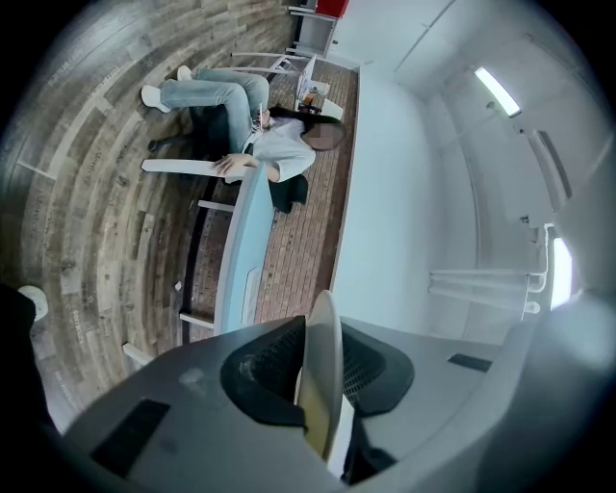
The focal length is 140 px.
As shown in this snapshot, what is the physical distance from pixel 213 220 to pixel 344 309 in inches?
59.78

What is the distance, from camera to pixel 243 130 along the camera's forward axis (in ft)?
1.897

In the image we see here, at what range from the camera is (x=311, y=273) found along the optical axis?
1416 millimetres

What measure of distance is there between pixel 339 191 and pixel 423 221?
1153mm

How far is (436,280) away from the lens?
1.520m

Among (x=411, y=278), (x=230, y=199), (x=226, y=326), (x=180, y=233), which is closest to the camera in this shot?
(x=226, y=326)

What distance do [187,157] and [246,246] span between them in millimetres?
783

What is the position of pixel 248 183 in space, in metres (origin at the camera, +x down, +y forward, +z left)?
(-0.268, 0.575, 0.270)

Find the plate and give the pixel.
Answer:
(322, 372)

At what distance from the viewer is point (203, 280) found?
1.164 meters

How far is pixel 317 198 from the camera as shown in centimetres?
147.4

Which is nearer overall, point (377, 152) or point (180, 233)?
point (180, 233)

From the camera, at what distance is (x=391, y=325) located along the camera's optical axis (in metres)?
1.415

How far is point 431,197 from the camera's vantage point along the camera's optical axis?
1.648m

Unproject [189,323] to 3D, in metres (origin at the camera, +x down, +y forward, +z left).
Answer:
(0.750, 1.056, 1.171)

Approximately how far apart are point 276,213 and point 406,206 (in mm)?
1496

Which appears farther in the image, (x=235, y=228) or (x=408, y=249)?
(x=408, y=249)

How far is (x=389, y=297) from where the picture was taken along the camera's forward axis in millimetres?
1420
